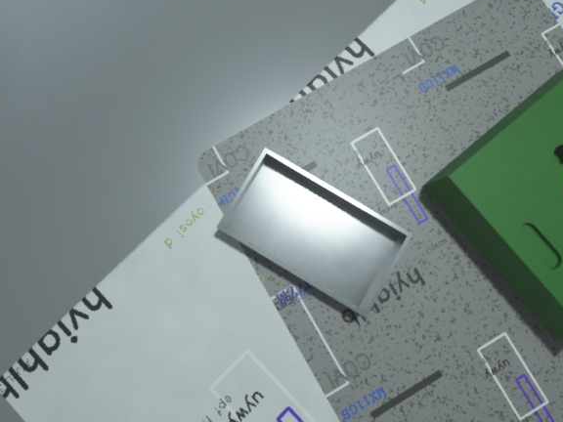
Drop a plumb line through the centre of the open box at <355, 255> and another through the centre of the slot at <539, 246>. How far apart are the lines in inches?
7.5
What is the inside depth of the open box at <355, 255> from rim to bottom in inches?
1.2
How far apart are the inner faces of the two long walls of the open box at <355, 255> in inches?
3.2
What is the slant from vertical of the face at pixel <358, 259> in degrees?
90
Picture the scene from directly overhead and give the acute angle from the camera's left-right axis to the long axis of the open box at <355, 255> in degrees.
31
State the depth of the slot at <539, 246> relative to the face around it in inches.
0.2
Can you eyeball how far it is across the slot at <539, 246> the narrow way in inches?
0.7
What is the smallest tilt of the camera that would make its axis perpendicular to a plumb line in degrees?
86
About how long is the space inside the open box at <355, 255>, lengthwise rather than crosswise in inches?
6.1
